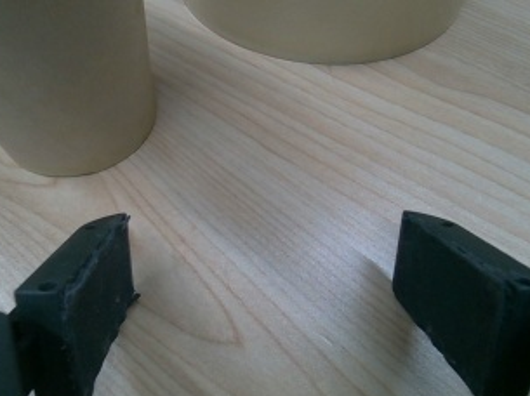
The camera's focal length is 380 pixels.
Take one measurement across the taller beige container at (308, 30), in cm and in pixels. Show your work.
Actual size ≈ 9.1 cm
Edge pixels: (216, 32), (442, 32)
Apparent size = 442 − 216 = 226 px
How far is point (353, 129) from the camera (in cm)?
13.2
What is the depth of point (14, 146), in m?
0.109
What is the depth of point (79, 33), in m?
0.082
